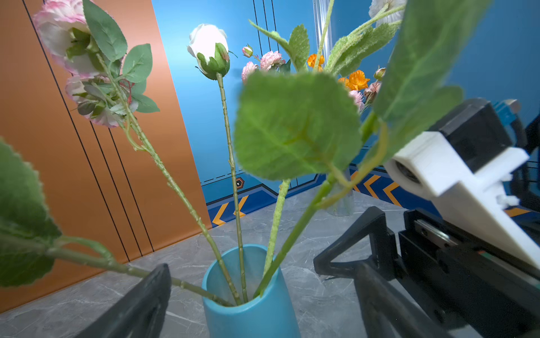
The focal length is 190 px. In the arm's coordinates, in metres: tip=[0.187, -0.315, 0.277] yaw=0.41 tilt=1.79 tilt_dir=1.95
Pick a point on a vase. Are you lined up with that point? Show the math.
Vase: at (254, 317)
Going straight down, the gripper lands at: (261, 275)
Error right in the image ≈ -0.014 m
Error up in the image ≈ 0.030 m, ignoring height (the point only appears below the landing spot because of the viewpoint)
Image right, in the arm's axes = (cos(yaw), sin(yaw)) = (cos(0.41), sin(0.41)) = (0.917, 0.399)
Image up, in the arm's axes = (-sin(yaw), cos(yaw)) = (-0.399, 0.917)
Move = error right · image right + error up · image up = -0.014 · (0.917, 0.399) + 0.030 · (-0.399, 0.917) = (-0.025, 0.022) m
New position = tip + move = (0.187, -0.315) + (-0.025, 0.022) = (0.162, -0.293) m
Length of the move = √((-0.025)² + 0.022²) = 0.033 m
Lined up (within 0.02 m)? 0.033 ≥ 0.02, so no
